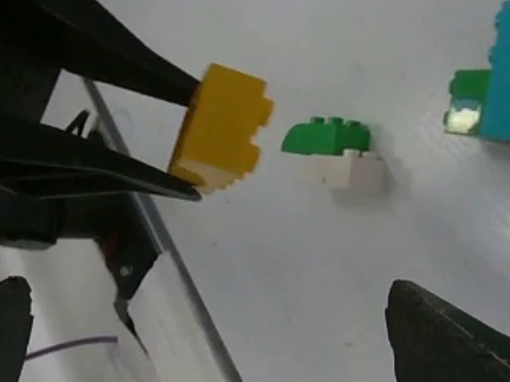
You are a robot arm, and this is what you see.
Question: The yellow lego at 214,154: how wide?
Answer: 2.3 cm

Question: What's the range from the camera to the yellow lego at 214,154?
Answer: 19.8 cm

